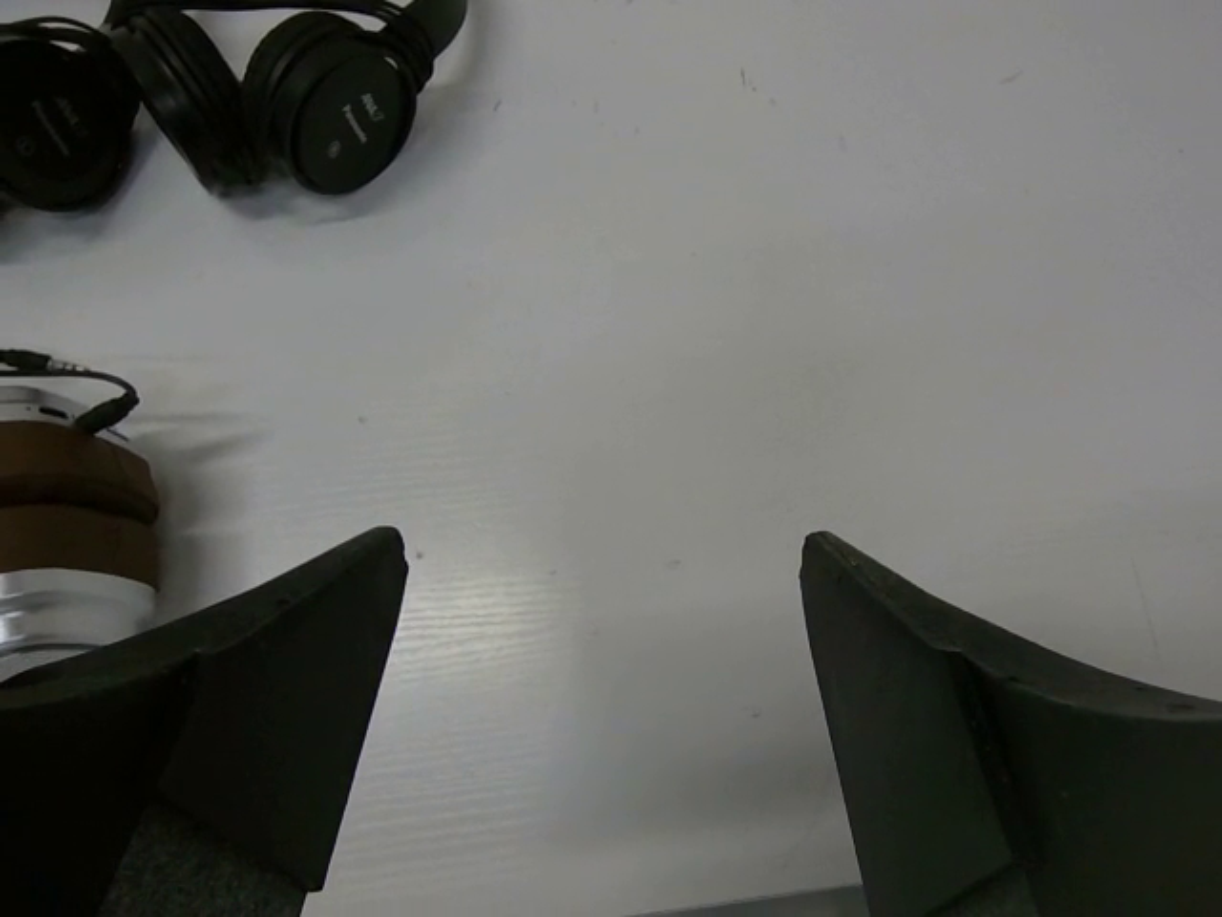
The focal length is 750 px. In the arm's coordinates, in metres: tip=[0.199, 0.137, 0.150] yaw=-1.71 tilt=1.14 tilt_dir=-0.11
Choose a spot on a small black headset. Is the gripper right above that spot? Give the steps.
Small black headset: pixel (319, 113)
Going straight down, the gripper lands at: (641, 603)
Offset right in the picture ≈ -0.124 m
Offset up in the picture ≈ 0.185 m
Picture right, in the arm's axes = (cos(yaw), sin(yaw)) = (cos(-1.71), sin(-1.71)) = (-0.139, -0.990)
Picture up, in the arm's axes = (-sin(yaw), cos(yaw)) = (0.990, -0.139)
Move = offset right × picture right + offset up × picture up = -0.124 × (-0.139, -0.990) + 0.185 × (0.990, -0.139) = (0.200, 0.097) m
Target = tip + move = (0.199, 0.137) + (0.200, 0.097) = (0.399, 0.234) m
Length of the move = √(0.200² + 0.097²) = 0.222 m
Lined up (within 0.02 m)? 0.222 ≥ 0.02, so no
